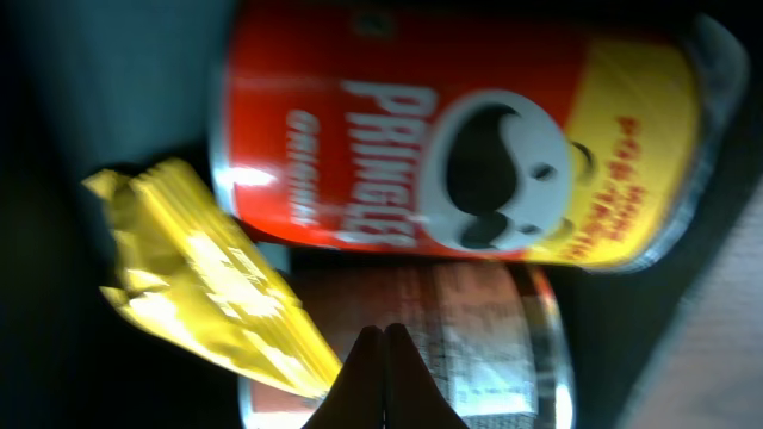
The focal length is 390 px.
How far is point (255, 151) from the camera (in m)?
0.079
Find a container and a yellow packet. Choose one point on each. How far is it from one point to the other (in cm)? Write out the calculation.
Container: pixel (438, 135), depth: about 8.0 cm
Yellow packet: pixel (203, 293), depth: about 9.3 cm
Gap across the image: about 6.5 cm
Depth gap = 9.3 - 8.0 = 1.3 cm
Straight-line distance = sqrt(gap across the image^2 + depth gap^2) = sqrt(6.5^2 + 1.3^2) = 6.6 cm
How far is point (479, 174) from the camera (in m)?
0.083
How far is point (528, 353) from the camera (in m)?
0.122
